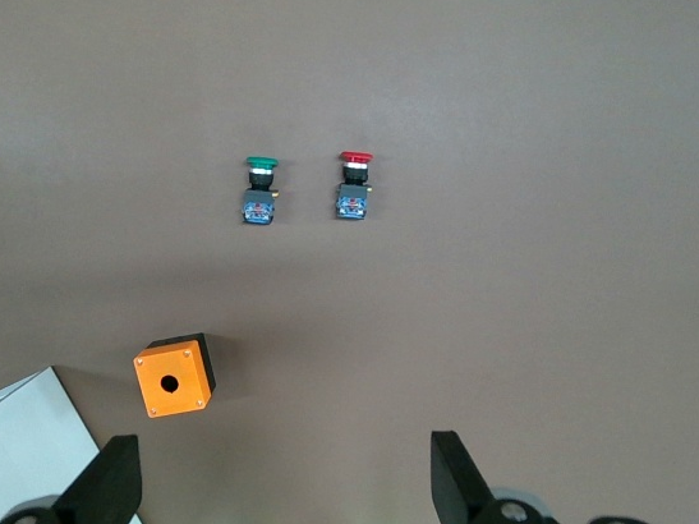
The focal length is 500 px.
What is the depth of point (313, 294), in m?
0.633
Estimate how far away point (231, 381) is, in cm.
65.4
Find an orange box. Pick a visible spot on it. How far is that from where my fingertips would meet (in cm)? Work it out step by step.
Where the fingertips would meet: pixel (285, 441), depth ≈ 16.4 cm
Orange box: pixel (175, 371), depth ≈ 58.8 cm
Forward = object depth − fingertip depth = 58.8 − 16.4 = 42.4 cm
Right of the fingertips ≈ -15.9 cm
Down from the fingertips ≈ 7.1 cm
Straight-line distance = √(forward² + right² + down²) = √(42.4² + (-15.9)² + 7.1²) = 45.8 cm
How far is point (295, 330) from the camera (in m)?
0.641
